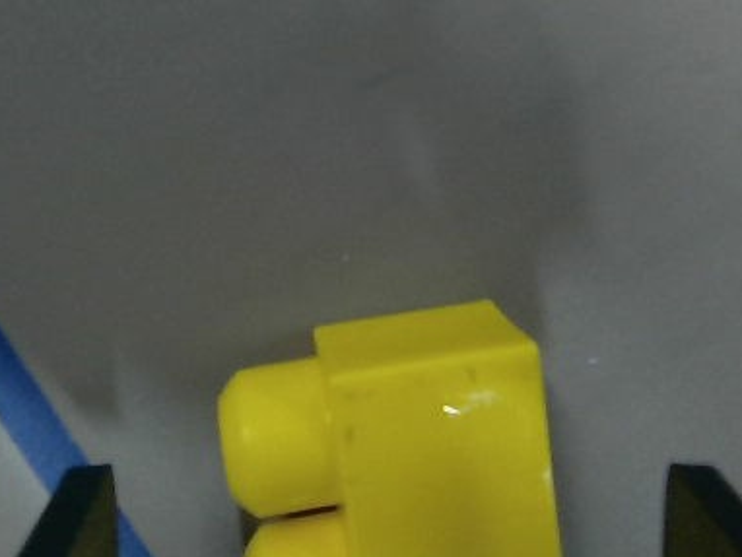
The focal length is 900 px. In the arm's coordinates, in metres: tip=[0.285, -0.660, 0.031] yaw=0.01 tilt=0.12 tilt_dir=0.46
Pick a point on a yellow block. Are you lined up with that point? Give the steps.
Yellow block: at (408, 427)
Going straight down, the gripper lands at: (395, 481)
Error right in the image ≈ 0.002 m
Error up in the image ≈ 0.010 m
Image right, in the arm's axes = (cos(yaw), sin(yaw)) = (cos(0.01), sin(0.01)) = (1.000, 0.010)
Image up, in the arm's axes = (-sin(yaw), cos(yaw)) = (-0.010, 1.000)
Move = error right × image right + error up × image up = 0.002 × (1.000, 0.010) + 0.010 × (-0.010, 1.000) = (0.002, 0.010) m
Target = tip + move = (0.285, -0.660) + (0.002, 0.010) = (0.287, -0.650) m
Distance to move = √(0.002² + 0.010²) = 0.010 m
Lined up (within 0.02 m)? 0.010 < 0.02, so yes
